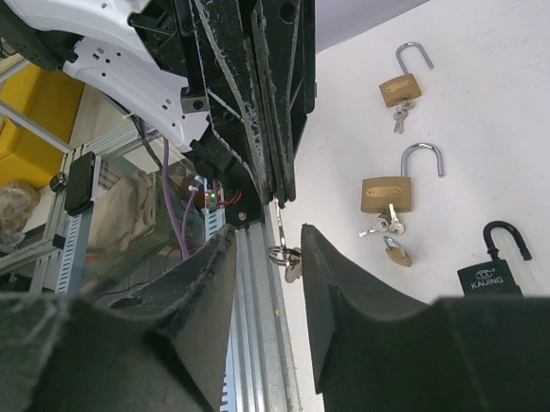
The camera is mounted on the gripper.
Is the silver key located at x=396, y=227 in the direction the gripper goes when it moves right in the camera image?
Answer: yes
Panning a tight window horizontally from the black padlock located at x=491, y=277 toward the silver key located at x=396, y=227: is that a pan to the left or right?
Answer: left
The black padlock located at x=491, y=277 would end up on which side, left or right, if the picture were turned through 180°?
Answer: left
